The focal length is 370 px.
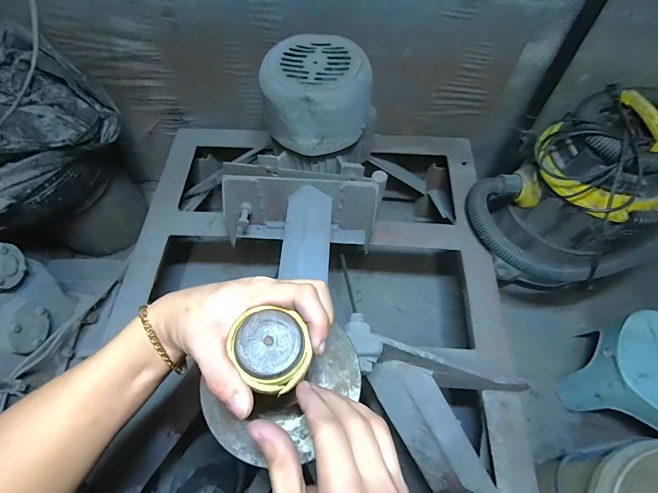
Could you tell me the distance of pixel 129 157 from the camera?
101.1 cm

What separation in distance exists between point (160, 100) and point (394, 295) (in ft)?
2.486

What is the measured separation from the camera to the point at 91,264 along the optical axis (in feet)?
2.964

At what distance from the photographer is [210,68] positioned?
2.647 ft

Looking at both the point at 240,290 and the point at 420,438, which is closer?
the point at 240,290

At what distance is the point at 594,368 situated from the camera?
2.594 feet

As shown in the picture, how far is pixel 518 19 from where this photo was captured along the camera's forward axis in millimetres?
696

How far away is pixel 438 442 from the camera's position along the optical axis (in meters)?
0.506

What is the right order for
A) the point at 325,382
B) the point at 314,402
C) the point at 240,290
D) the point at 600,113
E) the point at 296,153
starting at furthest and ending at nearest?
the point at 600,113 > the point at 296,153 > the point at 325,382 > the point at 240,290 > the point at 314,402

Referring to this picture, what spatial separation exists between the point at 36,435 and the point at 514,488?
0.606m

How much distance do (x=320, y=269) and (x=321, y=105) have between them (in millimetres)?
254

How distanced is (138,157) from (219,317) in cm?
96.0

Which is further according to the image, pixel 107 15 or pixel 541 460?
pixel 541 460

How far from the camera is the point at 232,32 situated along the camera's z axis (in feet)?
2.412

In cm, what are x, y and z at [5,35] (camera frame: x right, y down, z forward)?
(-60.1, -39.3, 66.3)

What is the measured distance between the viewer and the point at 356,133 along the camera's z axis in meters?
0.631

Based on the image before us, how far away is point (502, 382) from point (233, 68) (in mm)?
794

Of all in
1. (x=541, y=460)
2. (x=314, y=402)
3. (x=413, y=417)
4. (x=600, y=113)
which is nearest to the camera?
(x=314, y=402)

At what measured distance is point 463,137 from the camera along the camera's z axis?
0.905 meters

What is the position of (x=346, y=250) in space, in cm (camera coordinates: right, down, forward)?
(4.6, 1.1, 98.9)

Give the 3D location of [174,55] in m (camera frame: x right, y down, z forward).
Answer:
(-0.334, -0.412, 0.788)

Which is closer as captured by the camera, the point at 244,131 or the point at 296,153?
the point at 296,153

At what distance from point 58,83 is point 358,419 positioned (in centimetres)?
81.1
